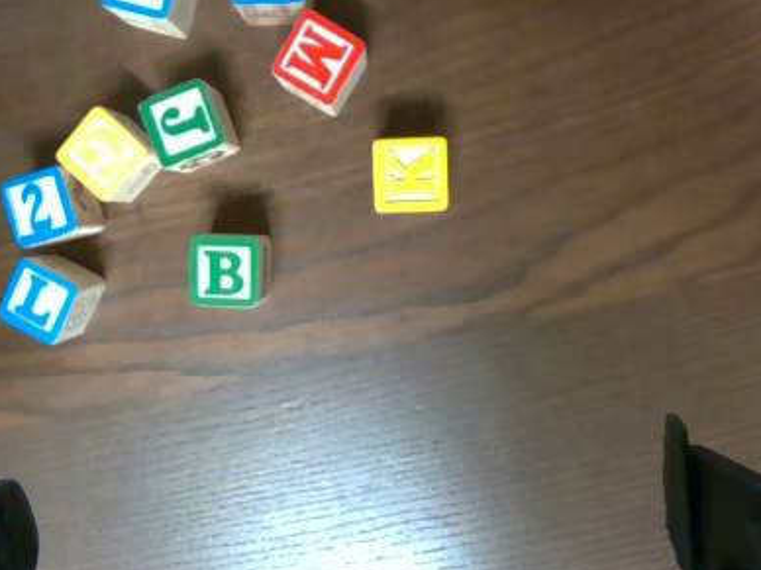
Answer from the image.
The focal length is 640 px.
A curtain is lowered over the photo from its top edge. Which of the block near x=322, y=61 or the yellow cube near x=108, y=155 gets covered first?
The block

Suppose a toy car drives from the yellow cube near x=108, y=155 straight to the photo's right side. Does it have to cross the middle of the photo?
Yes

If this photo were rotated 90 degrees clockwise, would the block near x=322, y=61 be above or below the yellow cube near x=108, y=155?
Below

